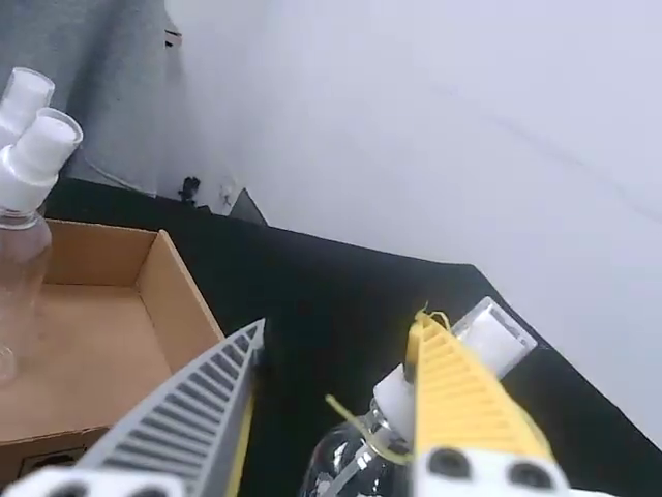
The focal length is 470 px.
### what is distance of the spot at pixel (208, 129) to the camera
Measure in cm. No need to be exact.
152

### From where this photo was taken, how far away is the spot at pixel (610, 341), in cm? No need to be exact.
69

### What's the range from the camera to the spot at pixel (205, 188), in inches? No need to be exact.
60

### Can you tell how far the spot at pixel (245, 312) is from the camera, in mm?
412

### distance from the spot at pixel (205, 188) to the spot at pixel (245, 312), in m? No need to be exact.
1.18

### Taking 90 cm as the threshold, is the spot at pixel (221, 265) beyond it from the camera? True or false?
false

